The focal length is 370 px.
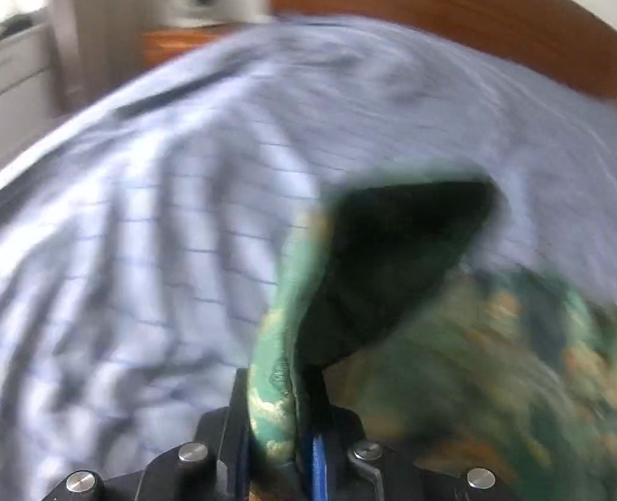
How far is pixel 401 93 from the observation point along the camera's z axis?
2.983 ft

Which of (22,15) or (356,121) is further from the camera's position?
(22,15)

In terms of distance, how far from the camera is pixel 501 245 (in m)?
0.524

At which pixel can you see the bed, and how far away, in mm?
[70, 279], 332 mm

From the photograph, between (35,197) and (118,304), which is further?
(35,197)

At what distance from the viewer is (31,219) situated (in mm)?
377

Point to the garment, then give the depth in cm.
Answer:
[519,369], 32.7 cm

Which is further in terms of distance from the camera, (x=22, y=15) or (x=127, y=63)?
(x=127, y=63)

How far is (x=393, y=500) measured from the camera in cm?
5.4

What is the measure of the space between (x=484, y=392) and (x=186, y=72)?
2.922 feet

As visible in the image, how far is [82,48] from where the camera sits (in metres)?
1.225

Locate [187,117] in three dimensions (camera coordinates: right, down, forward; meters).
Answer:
(-0.216, -0.248, 0.619)

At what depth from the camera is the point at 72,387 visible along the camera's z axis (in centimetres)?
25.7

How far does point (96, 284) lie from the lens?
338 mm

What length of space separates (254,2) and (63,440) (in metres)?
1.988

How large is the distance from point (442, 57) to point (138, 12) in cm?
144.6

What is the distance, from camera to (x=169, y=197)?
0.446 metres

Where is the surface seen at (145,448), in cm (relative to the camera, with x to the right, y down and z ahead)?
(-12.8, 15.7, 24.2)

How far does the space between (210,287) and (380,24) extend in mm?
1442
